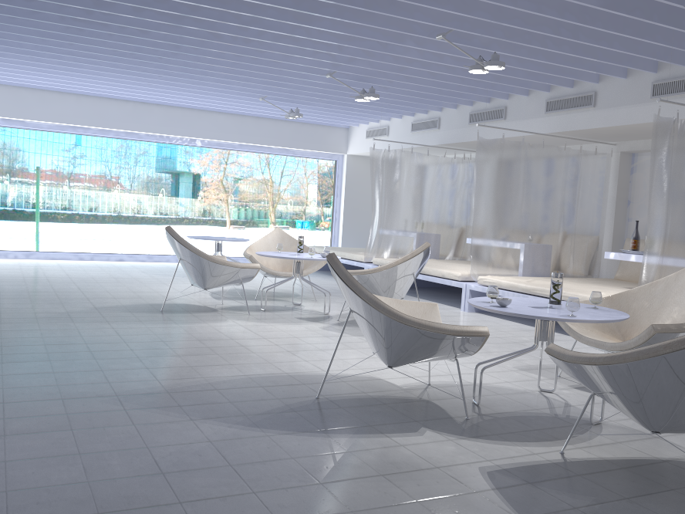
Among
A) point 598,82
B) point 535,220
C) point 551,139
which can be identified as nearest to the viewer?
point 598,82

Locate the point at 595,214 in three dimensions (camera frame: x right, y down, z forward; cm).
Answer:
(297, -50, 803)

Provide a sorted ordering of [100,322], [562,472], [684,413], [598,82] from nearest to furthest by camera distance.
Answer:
[684,413]
[562,472]
[100,322]
[598,82]

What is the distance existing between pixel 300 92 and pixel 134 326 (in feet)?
15.4

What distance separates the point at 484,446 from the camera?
294 cm

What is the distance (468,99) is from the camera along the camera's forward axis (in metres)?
8.47

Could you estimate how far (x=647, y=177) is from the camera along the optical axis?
7.90 meters

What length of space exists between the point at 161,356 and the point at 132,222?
8500 millimetres

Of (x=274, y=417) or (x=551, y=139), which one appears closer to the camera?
(x=274, y=417)

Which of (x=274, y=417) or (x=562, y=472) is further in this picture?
(x=274, y=417)

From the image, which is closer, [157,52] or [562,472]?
[562,472]

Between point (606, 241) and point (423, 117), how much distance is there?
324 centimetres

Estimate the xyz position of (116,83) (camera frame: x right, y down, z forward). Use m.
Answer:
(-2.94, -2.25, 8.94)

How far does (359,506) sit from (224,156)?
36.8 feet

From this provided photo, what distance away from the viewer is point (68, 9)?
5712 mm

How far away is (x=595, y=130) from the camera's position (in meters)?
7.26

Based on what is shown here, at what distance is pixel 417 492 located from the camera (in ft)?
7.90

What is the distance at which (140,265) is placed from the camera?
1012 cm

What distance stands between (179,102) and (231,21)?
16.2 ft

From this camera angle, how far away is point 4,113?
31.6ft

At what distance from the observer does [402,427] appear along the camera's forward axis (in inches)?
123

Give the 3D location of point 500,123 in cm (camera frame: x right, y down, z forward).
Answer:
(194, -164, 841)

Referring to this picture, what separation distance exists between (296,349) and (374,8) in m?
2.54
